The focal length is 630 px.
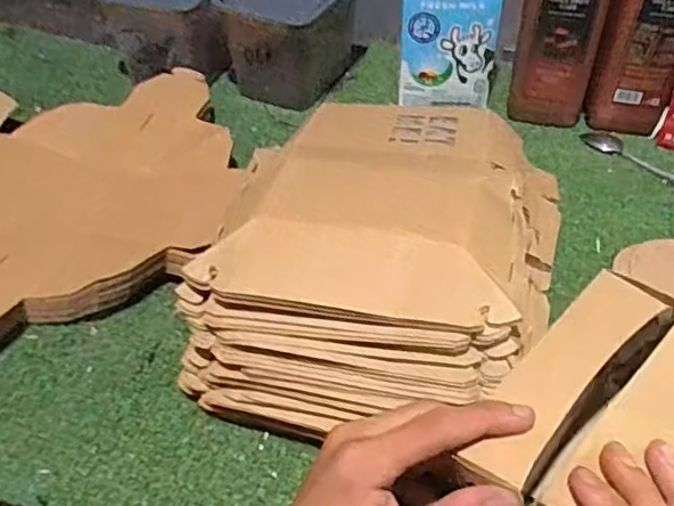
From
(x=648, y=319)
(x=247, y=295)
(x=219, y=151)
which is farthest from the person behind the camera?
(x=219, y=151)

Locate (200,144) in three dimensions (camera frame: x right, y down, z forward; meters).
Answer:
(-0.118, -0.095, 0.562)

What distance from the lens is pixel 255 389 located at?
375mm

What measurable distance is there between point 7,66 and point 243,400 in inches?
22.11

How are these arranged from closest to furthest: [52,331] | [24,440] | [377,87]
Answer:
[24,440]
[52,331]
[377,87]

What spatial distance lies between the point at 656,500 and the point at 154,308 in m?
0.354

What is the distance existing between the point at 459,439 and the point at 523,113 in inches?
17.40

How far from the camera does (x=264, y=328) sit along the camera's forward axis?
0.366 meters

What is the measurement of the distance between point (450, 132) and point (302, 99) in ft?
0.737

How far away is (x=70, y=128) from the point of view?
61.0cm

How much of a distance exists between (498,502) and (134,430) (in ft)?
0.778

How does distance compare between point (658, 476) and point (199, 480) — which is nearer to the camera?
point (658, 476)

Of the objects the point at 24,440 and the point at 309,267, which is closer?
the point at 309,267

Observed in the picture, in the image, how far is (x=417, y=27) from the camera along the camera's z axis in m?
0.603

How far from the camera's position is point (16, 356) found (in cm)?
45.4

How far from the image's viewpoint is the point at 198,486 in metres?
0.374

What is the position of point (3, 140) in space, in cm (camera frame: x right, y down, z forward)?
(-30.2, -10.2, 60.0)

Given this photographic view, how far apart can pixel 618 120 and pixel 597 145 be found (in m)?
0.038

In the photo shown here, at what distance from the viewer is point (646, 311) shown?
1.051ft

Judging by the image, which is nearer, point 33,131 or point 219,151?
point 219,151

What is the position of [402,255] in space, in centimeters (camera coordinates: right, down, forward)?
(3.7, 0.2, 35.7)

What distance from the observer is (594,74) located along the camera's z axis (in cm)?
59.9

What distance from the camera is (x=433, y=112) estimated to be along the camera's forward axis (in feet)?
1.715
